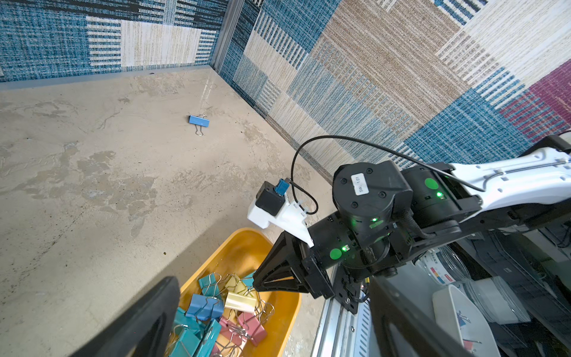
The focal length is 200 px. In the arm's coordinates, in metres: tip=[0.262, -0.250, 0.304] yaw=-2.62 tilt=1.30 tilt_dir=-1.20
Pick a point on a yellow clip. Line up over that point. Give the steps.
Yellow clip: at (241, 303)
Where the gripper would land: (173, 352)
Gap right in the picture: about 0.072 m
Gap up in the picture: about 0.055 m
Picture right, in the arm's axes = (cos(yaw), sin(yaw)) = (cos(-2.62), sin(-2.62)) = (-0.867, -0.498)
Picture up, in the arm's axes = (-sin(yaw), cos(yaw)) = (0.498, -0.867)
Move = gap right * picture right + gap up * picture up = 0.072 * (-0.867, -0.498) + 0.055 * (0.498, -0.867) = (-0.035, -0.084) m
New position = tip + move = (0.262, -0.250) + (-0.035, -0.084) = (0.227, -0.334) m
Distance to move = sqrt((-0.035)^2 + (-0.084)^2) = 0.091 m
Lined up to begin with (within 0.02 m)? 0.091 >= 0.02, so no
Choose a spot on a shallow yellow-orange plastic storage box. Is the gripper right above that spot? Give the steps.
Shallow yellow-orange plastic storage box: at (238, 257)
Where the gripper would land: (173, 352)
Gap right in the picture: about 0.074 m
Gap up in the picture: about 0.140 m
Picture right, in the arm's axes = (cos(yaw), sin(yaw)) = (cos(-2.62), sin(-2.62)) = (-0.867, -0.498)
Picture up, in the arm's axes = (-sin(yaw), cos(yaw)) = (0.498, -0.867)
Move = gap right * picture right + gap up * picture up = 0.074 * (-0.867, -0.498) + 0.140 * (0.498, -0.867) = (0.006, -0.158) m
New position = tip + move = (0.262, -0.250) + (0.006, -0.158) = (0.268, -0.408) m
Distance to move = sqrt(0.006^2 + (-0.158)^2) = 0.158 m
Lined up (within 0.02 m)? 0.158 >= 0.02, so no
